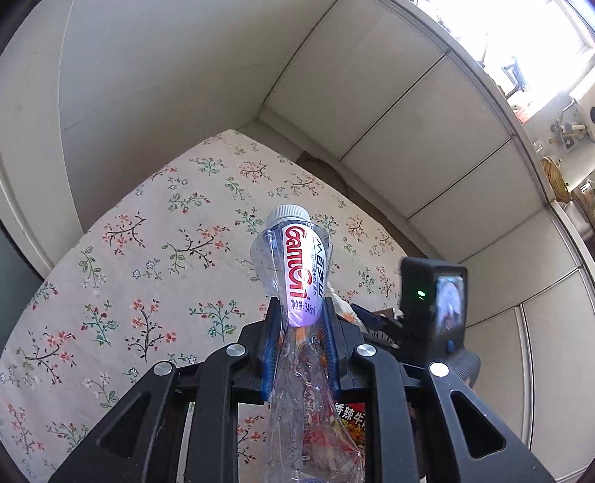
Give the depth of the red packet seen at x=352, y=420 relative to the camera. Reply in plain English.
Looking through the camera, the red packet seen at x=352, y=420 is about 192 millimetres away.

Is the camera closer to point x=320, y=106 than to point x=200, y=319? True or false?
False.

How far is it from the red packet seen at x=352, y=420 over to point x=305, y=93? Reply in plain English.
The actual distance between the red packet seen at x=352, y=420 and point x=305, y=93 is close to 947 millimetres.

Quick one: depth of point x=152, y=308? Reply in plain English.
The z-distance from the camera to point x=152, y=308 is 195 millimetres.

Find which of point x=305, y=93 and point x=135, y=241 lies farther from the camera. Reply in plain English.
Between point x=305, y=93 and point x=135, y=241, the object deeper in the scene is point x=305, y=93.

